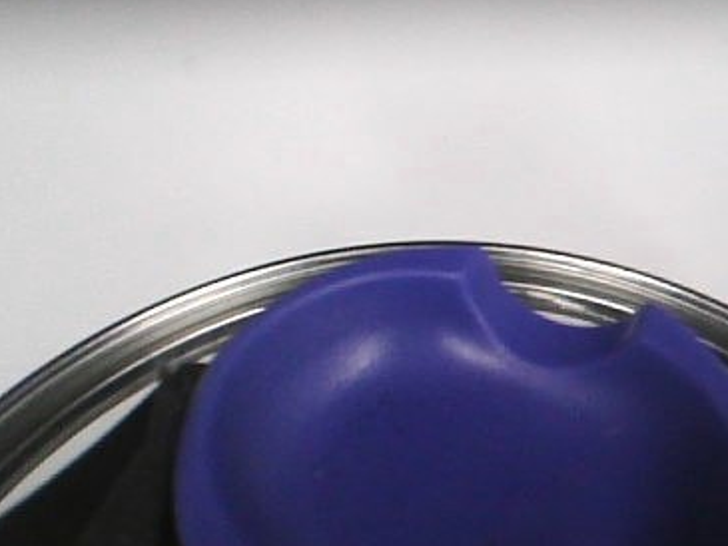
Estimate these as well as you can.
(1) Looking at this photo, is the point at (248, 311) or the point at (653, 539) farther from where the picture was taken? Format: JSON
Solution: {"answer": "point at (248, 311)"}
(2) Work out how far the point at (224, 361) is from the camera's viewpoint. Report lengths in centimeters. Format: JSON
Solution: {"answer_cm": 10.3}
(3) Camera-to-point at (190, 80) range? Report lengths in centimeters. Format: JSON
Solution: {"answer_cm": 38.0}
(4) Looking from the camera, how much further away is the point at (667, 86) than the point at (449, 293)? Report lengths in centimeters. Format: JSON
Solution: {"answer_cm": 30.0}
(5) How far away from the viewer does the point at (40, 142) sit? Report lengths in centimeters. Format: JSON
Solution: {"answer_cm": 38.4}
